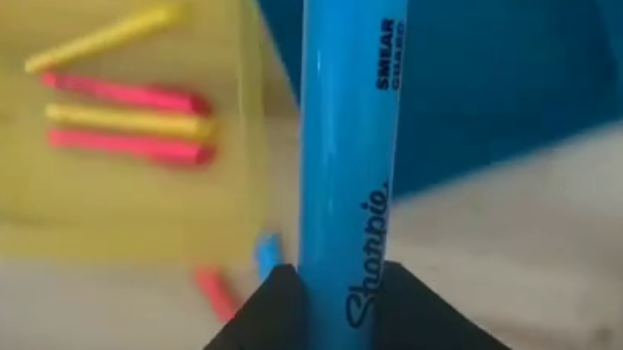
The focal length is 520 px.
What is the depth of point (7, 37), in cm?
39.8
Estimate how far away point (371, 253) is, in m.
0.091
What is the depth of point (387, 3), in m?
0.082
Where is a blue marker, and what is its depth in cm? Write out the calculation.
Position in the image: (344, 133)
Edge pixels: (300, 194), (389, 197)
Size in the image = √((389 − 300)² + (197 − 194)²) = 89 px
True size ≈ 1.6 cm
Distance from the camera = focal length × true size / size in the image = 520 × 1.6 / 89 = 9.3 cm
